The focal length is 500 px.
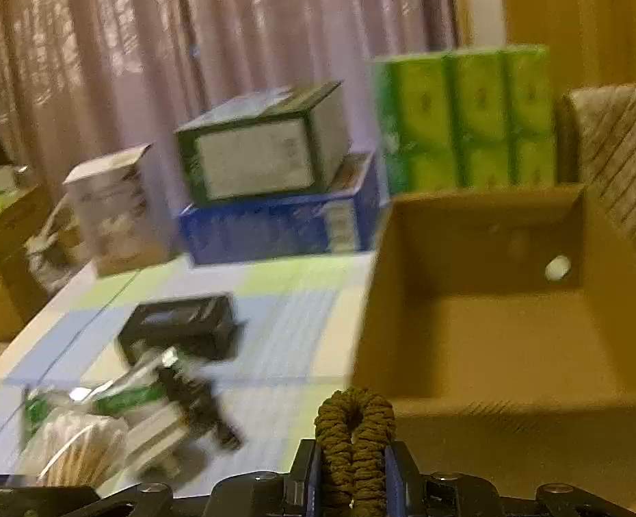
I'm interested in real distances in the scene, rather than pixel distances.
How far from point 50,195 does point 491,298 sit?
58.51 inches

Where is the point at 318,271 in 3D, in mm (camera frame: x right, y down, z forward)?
(0, 18, 701)

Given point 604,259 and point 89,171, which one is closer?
point 604,259

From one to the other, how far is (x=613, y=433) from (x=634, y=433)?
13 millimetres

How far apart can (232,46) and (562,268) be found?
4.677 feet

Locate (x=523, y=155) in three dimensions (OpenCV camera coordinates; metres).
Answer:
(0.291, -0.155, 0.688)

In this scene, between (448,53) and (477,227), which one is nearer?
(477,227)

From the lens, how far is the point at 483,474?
25.4 centimetres

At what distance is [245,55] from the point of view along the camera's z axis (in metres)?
1.627

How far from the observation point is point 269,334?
584mm

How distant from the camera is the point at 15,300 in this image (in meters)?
1.271

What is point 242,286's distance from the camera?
0.701 meters

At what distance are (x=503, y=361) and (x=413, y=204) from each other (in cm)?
18.8

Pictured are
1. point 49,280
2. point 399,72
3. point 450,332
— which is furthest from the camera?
point 49,280

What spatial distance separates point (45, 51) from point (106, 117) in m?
0.400

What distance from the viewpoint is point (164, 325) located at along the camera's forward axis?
1.832 ft

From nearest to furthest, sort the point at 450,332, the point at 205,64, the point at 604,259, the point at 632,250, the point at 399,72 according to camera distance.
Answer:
the point at 632,250, the point at 604,259, the point at 450,332, the point at 399,72, the point at 205,64

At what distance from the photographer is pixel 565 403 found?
22.6cm

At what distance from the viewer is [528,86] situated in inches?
25.58

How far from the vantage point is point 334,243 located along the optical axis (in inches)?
28.62

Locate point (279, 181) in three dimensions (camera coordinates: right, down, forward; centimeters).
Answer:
(-5.3, -10.7, 70.3)

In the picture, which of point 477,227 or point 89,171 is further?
point 89,171

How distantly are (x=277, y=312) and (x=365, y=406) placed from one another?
49.2 centimetres
